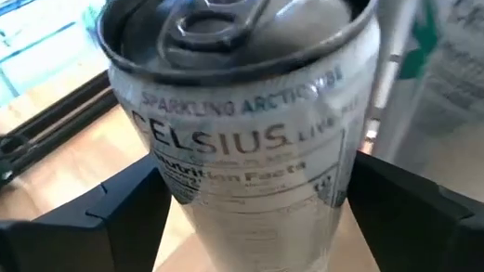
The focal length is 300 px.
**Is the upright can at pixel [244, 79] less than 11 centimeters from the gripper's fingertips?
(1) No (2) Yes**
2

